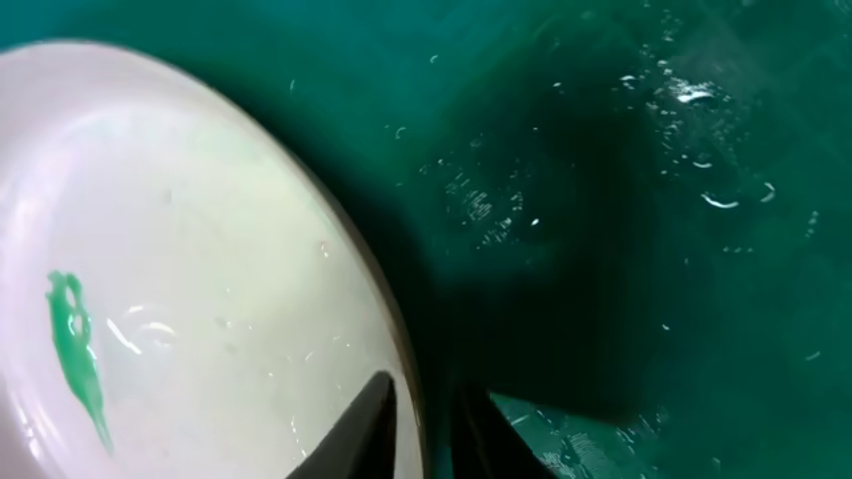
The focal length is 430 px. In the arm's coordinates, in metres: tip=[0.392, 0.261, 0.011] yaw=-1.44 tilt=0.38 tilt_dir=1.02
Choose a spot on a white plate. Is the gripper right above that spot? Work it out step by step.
White plate: pixel (161, 204)
Spot straight below the gripper: (437, 367)
Offset right in the picture ≈ -0.079 m
Offset up in the picture ≈ 0.039 m
Picture right, in the arm's axes = (cos(yaw), sin(yaw)) = (cos(-1.44), sin(-1.44)) = (0.130, -0.991)
Picture up, in the arm's axes = (-sin(yaw), cos(yaw)) = (0.991, 0.130)
Move = offset right · picture right + offset up · picture up = -0.079 · (0.130, -0.991) + 0.039 · (0.991, 0.130) = (0.028, 0.083) m
Goal = tip + move = (0.392, 0.261) + (0.028, 0.083) = (0.420, 0.344) m
Distance to move = √(0.028² + 0.083²) = 0.088 m
Lined up (within 0.02 m)? 0.088 ≥ 0.02, so no
